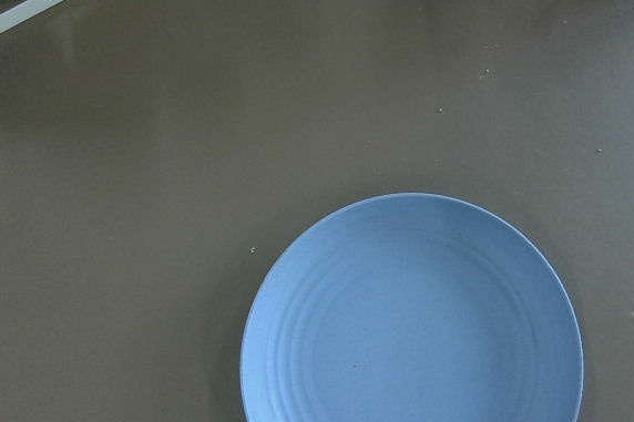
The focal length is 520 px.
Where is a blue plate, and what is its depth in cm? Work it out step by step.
Location: (411, 352)
Edge pixels: (241, 352), (582, 352)
Size in the image = 582 - 241 = 341 px
Actual size ≈ 22.8 cm
Depth = focal length * actual size / size in the image = 520 * 22.8 / 341 = 34.8 cm
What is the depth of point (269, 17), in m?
0.375
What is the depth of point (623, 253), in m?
0.378
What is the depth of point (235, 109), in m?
0.364
